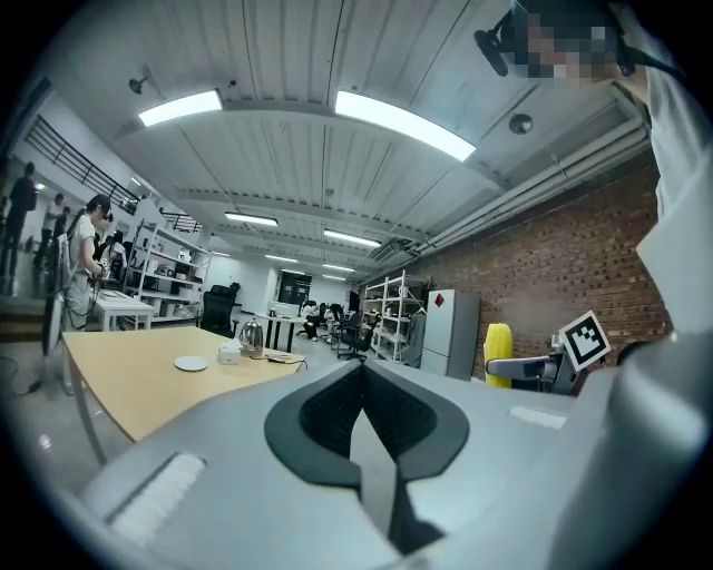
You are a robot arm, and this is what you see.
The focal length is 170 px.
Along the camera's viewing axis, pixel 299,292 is 540.2 cm out.
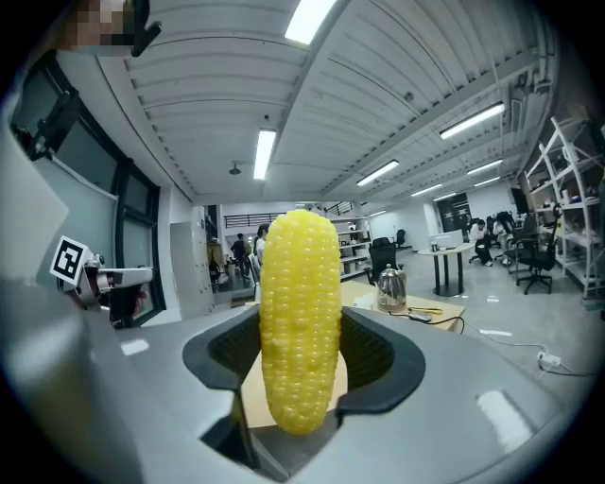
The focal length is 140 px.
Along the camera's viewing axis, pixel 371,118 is 165.9 cm out.
